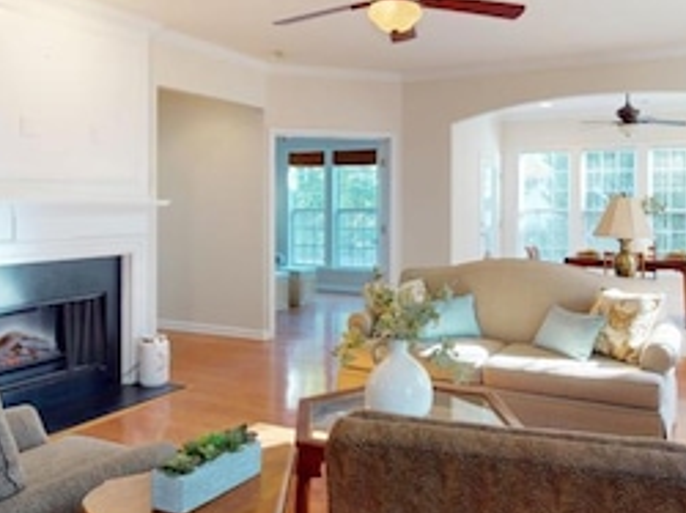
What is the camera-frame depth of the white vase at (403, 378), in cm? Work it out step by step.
Edges: (399, 340), (399, 415)
True span across the line of sight ≈ 29.3 cm
Span in pixels = 415 − 340 = 75 px
Focal length ≈ 700 px
Distance = focal length × true span / span in pixels = 700 × 29.3 / 75 = 273.5 cm
